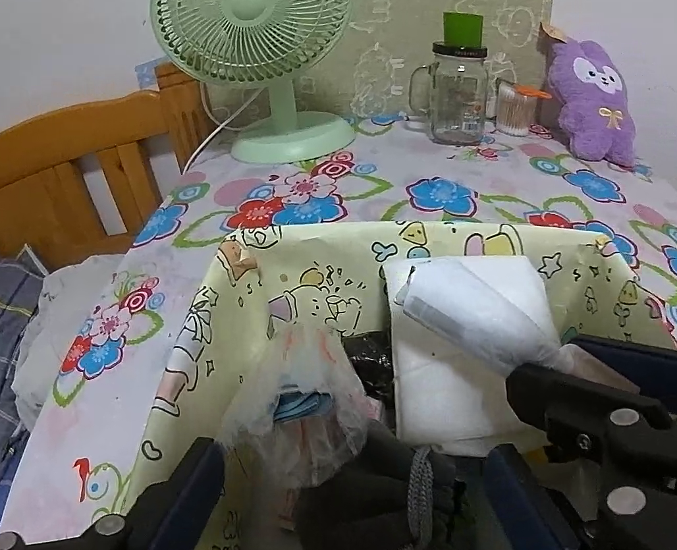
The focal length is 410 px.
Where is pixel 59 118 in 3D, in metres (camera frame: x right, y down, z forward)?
(-0.510, -0.310, 0.581)

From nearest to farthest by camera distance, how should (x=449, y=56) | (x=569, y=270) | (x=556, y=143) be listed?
(x=569, y=270) < (x=449, y=56) < (x=556, y=143)

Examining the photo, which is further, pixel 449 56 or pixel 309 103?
pixel 309 103

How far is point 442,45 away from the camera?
44.7cm

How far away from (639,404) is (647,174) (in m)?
0.615

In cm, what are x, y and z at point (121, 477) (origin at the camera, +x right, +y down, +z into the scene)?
(-13.0, 11.3, 19.1)

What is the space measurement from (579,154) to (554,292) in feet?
1.405

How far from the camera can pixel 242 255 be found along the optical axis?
0.191 metres

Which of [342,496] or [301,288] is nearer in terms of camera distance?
[342,496]

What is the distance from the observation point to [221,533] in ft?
0.415

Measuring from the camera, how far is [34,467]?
0.634 feet

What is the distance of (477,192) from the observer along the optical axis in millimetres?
414

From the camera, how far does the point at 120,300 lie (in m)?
0.317

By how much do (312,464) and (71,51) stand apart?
2.570ft

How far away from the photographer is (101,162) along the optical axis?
65.3 cm

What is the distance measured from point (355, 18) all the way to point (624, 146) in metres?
0.445

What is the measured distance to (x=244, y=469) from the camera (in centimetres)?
16.1

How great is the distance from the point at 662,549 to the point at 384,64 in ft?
2.198

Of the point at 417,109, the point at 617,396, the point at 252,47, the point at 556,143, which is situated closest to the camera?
the point at 617,396

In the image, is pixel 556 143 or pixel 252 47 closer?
pixel 252 47

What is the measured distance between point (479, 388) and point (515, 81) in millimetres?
627

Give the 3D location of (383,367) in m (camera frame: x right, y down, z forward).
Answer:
(0.021, 0.042, 0.181)

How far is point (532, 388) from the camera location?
10.2cm
